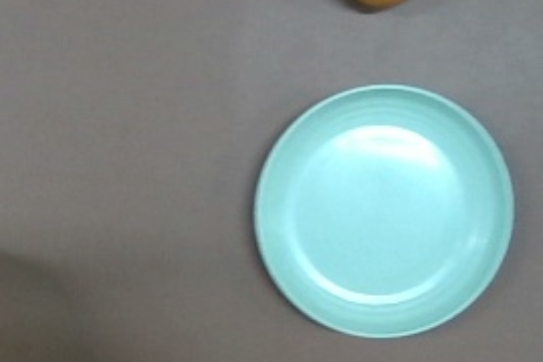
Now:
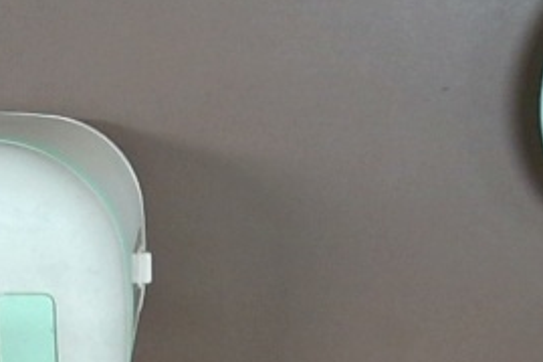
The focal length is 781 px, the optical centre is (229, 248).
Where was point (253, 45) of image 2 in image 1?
[51, 179]
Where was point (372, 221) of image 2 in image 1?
[147, 311]
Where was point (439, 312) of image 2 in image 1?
out of view
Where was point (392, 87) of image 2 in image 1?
[155, 210]
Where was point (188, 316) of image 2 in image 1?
out of view
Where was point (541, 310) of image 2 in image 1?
out of view
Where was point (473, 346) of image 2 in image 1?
out of view
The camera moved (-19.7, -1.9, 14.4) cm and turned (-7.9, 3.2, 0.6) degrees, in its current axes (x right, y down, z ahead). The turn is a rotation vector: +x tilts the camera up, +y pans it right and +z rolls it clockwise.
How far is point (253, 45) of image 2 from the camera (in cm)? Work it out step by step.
In image 1: (51, 179)
Lens distortion: small
With the camera's turn undone = (51, 179) rotated by (7.9, -3.2, -0.6) degrees = (-1, 69)
Shift in x = -1 - 253 = -254 px
Pixels from centre = -1 - 229 = -230 px
Depth = (focal length × move right - pixels from centre × move ahead) / shift = (781 × (-19.7) - (-230) × 14.4) / (-254) = (-15385.7 - (-3312)) / (-254) = -12073.7 / (-254) = 47.5 cm
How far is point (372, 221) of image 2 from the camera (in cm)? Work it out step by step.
In image 1: (147, 311)
Lens distortion: small
With the camera's turn undone = (147, 311) rotated by (7.9, -3.2, -0.6) degrees = (103, 204)
Shift in x = 103 - 372 = -269 px
Pixels from centre = 103 - 229 = -126 px
Depth = (focal length × move right - pixels from centre × move ahead) / shift = (781 × (-19.7) - (-126) × 14.4) / (-269) = (-15385.7 - (-1814.4)) / (-269) = -13571.3 / (-269) = 50.5 cm
